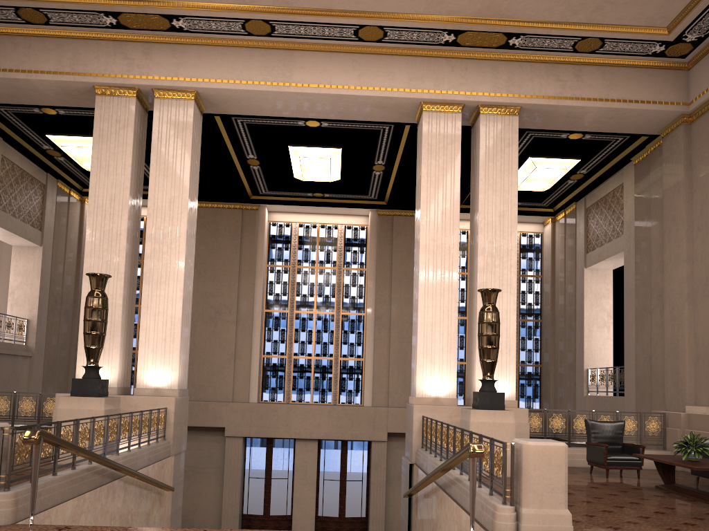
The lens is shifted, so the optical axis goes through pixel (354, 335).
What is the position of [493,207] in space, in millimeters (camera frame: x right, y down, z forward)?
(2461, -2266, 10814)

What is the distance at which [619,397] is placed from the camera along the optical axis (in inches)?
536

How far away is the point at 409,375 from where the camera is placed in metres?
17.2

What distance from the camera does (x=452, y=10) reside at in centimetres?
978

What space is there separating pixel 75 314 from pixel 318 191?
25.0ft

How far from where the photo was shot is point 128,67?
1061 cm

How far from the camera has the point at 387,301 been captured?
57.1ft

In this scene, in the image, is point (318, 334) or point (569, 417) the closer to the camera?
point (569, 417)

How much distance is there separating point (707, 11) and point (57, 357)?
1600 centimetres

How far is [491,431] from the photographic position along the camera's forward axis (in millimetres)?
8875

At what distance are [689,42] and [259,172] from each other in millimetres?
9474

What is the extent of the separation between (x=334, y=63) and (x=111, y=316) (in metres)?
5.86

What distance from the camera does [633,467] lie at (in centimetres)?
908

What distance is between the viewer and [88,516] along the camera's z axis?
21.6 ft

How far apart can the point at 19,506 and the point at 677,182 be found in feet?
37.6

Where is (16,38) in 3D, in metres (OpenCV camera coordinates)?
(-5.85, -5.16, 10.58)

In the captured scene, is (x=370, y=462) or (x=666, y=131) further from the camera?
(x=370, y=462)

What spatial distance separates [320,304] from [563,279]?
22.7 feet

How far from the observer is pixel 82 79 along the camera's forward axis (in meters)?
10.6

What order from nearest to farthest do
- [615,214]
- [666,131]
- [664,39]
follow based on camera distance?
[664,39], [666,131], [615,214]

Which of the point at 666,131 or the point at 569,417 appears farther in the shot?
the point at 666,131

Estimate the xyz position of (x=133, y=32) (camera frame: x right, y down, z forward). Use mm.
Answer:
(-3826, -5258, 10584)

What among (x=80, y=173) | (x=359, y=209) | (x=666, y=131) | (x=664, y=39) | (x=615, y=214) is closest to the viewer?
(x=664, y=39)
